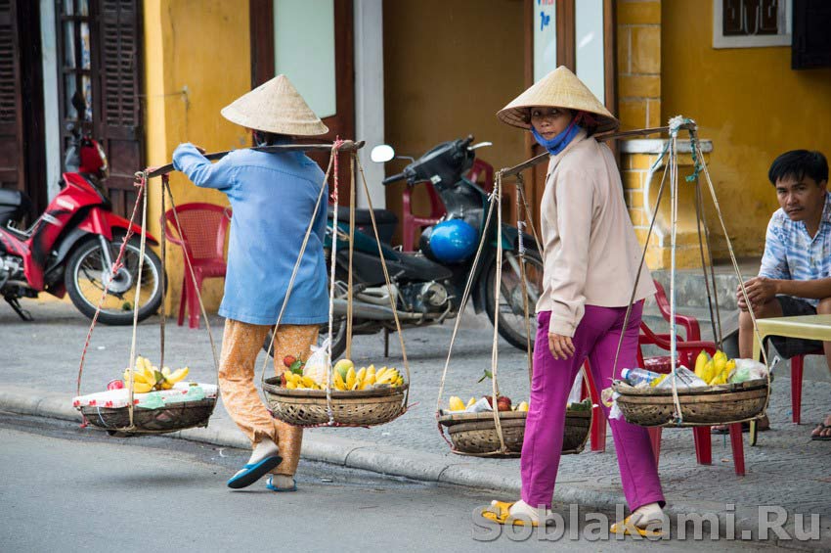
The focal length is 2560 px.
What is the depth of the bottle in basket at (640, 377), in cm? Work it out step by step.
Endpoints: (620, 376), (666, 376)
Real size ≈ 17.3 cm
Size in pixels = 666 − 620 = 46 px
Depth = focal length × real size ÷ size in pixels = 2560 × 17.3 ÷ 46 = 962.8 cm
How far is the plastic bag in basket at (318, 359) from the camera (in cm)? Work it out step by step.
Endpoints: (329, 337), (323, 387)
Real size ≈ 21.6 cm
Size in pixels = √((329 − 323)² + (387 − 337)²) = 50 px
Depth = focal length × real size ÷ size in pixels = 2560 × 21.6 ÷ 50 = 1105.9 cm
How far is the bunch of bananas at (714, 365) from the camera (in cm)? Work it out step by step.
Endpoints: (694, 368), (735, 368)
Real size ≈ 16.1 cm
Size in pixels = 735 − 694 = 41 px
Depth = focal length × real size ÷ size in pixels = 2560 × 16.1 ÷ 41 = 1005.3 cm
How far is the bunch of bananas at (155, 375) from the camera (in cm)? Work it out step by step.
Endpoints: (127, 368), (182, 381)
Real size ≈ 26.9 cm
Size in pixels = √((182 − 127)² + (381 − 368)²) = 57 px
Depth = focal length × real size ÷ size in pixels = 2560 × 26.9 ÷ 57 = 1208.1 cm
